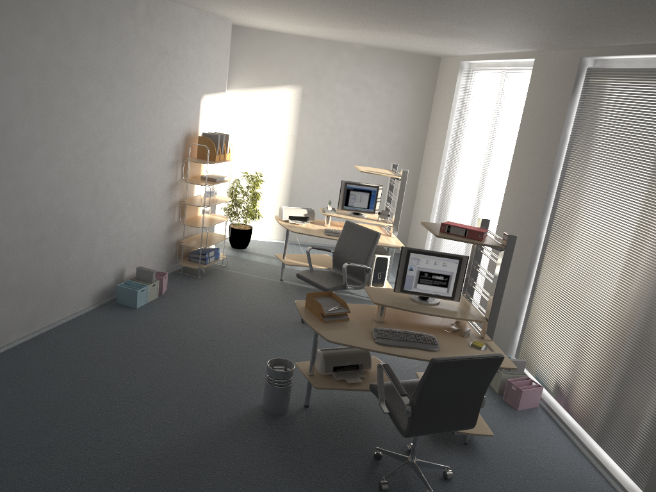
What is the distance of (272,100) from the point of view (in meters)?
8.08

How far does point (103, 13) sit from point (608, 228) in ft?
14.9

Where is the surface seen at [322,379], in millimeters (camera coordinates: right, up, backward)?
(-41, -1012, -4304)

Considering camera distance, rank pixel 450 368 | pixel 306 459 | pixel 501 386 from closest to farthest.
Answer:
pixel 450 368 → pixel 306 459 → pixel 501 386

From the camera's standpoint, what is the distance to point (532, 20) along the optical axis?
3.67 metres

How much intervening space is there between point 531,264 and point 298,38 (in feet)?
15.0

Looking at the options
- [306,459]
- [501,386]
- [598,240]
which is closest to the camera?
[306,459]

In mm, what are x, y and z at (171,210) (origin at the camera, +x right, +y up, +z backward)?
(-1813, 411, -6574)

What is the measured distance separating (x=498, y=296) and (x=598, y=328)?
0.91m

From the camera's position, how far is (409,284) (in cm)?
441

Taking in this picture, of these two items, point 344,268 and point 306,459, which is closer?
point 306,459

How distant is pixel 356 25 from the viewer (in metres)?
5.49

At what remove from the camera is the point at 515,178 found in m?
5.79

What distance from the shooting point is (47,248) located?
4.86m

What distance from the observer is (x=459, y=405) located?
3434 millimetres

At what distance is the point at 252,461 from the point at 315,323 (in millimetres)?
1040

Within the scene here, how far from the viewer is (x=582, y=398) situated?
4543 millimetres

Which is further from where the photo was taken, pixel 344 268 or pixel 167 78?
pixel 167 78

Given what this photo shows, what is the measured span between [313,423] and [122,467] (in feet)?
4.49

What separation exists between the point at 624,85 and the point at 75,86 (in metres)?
4.42

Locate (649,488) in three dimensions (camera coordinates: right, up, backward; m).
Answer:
(2.09, -1.57, -3.69)

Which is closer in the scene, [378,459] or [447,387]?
[447,387]

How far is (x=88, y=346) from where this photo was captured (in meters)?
4.86
